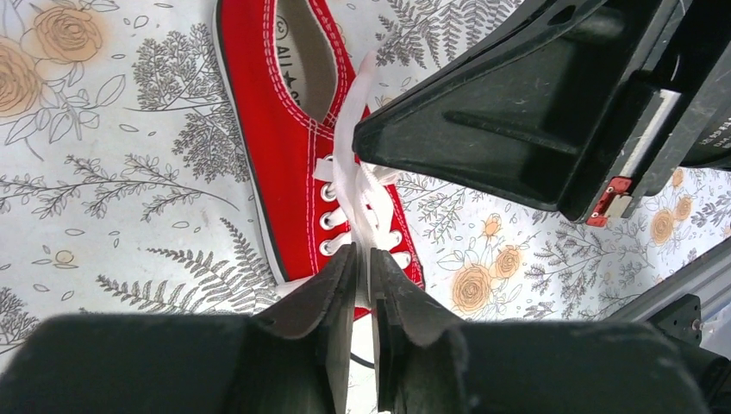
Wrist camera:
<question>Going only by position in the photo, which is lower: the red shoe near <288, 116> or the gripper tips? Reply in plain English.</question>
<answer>In the photo, the gripper tips appear lower than the red shoe near <288, 116>.</answer>
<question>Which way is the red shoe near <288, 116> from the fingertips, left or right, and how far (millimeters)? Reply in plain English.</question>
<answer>The left/right gap between the gripper fingers and the red shoe near <288, 116> measures 35 mm left.</answer>
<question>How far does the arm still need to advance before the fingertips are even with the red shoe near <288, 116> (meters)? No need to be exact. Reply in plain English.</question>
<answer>The approach-axis offset between the TCP and the red shoe near <288, 116> is 0.06 m.</answer>
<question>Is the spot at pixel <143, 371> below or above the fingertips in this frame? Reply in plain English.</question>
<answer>The spot at pixel <143, 371> appears below the fingertips in the frame.</answer>
